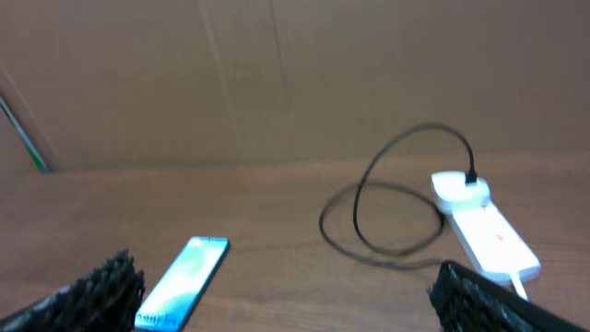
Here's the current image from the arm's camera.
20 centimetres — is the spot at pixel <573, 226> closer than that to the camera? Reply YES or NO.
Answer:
NO
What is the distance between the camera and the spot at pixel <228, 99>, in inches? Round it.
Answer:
26 inches
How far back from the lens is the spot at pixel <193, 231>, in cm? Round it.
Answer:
53 centimetres
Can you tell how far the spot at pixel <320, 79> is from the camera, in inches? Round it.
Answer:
24 inches
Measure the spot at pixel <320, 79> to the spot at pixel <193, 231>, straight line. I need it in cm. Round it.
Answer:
38 centimetres
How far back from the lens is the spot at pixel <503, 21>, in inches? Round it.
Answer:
19 inches
